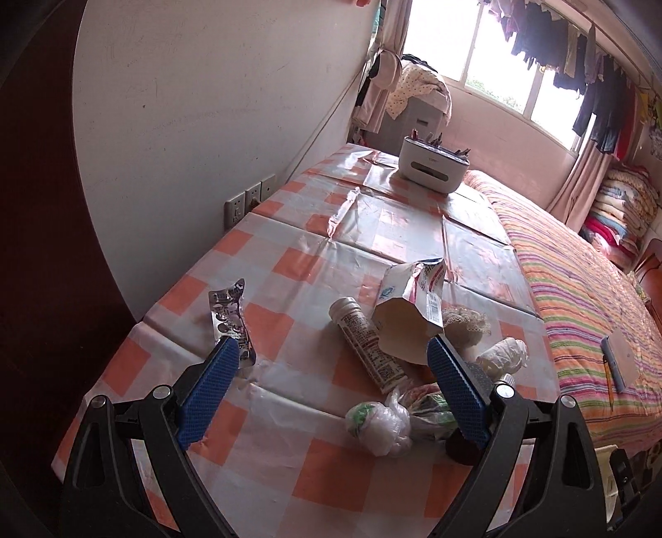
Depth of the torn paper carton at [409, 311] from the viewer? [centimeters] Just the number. 22.4
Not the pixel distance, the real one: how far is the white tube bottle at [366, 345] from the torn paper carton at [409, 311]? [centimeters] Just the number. 5.1
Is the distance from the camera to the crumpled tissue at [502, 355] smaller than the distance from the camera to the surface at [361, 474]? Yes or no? No
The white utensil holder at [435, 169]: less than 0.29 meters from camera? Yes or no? No
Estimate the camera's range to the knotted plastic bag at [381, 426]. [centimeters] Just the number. 15.5
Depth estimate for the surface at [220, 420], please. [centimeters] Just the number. 17.1
